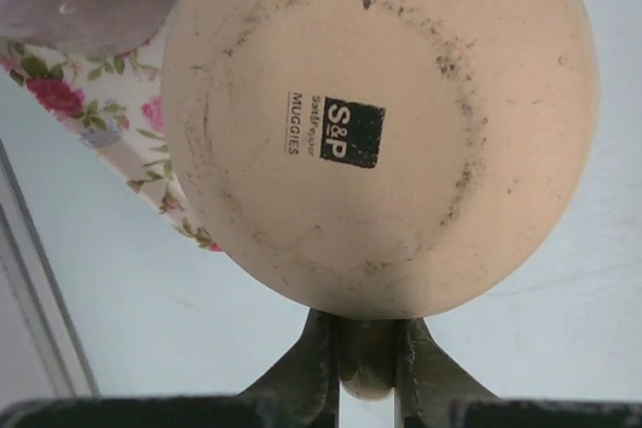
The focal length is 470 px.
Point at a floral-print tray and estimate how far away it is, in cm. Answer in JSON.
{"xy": [105, 100], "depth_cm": 25.1}
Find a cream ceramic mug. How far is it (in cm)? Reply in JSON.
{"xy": [380, 123], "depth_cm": 8.2}
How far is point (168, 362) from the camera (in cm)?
30.3
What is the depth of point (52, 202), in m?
0.27
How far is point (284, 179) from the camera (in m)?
0.09
